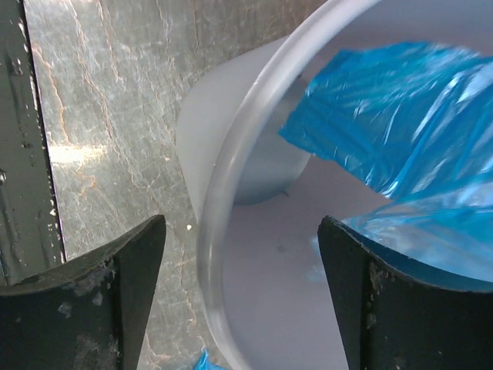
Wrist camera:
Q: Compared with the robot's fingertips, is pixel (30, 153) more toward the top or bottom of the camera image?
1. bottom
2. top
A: 2. top
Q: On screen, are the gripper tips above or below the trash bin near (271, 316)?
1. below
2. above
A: 2. above
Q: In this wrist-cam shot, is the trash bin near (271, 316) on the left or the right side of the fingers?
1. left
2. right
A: 2. right
